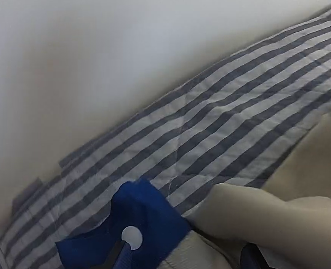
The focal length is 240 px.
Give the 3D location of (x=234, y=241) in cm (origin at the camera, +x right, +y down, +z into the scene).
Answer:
(3.4, 5.3, 10.4)

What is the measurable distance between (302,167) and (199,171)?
0.249ft

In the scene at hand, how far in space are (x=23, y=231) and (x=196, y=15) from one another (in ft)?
0.910

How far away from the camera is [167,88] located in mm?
244

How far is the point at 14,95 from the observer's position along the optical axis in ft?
0.491

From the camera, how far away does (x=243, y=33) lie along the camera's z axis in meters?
0.256

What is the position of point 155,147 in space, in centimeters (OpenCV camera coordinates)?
(-0.8, 1.1, 20.0)

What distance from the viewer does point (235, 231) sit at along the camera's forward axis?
0.320 feet

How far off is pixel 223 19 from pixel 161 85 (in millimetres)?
100

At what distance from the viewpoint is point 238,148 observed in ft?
0.571

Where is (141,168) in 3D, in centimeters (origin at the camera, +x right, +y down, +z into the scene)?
(-2.0, 2.8, 19.3)

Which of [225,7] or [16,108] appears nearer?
[16,108]

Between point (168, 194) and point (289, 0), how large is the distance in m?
0.305

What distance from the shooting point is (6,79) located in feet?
0.456

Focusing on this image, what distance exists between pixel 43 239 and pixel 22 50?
0.549 ft

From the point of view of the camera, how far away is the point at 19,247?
0.191 meters

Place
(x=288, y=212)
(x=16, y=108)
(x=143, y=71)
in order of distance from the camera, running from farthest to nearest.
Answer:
(x=143, y=71), (x=16, y=108), (x=288, y=212)

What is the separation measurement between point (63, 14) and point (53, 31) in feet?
0.046

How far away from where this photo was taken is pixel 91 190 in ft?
0.645

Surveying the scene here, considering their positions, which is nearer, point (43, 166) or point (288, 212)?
point (288, 212)

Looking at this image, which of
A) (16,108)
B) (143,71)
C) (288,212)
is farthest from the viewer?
(143,71)

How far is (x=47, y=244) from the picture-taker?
18.3 cm
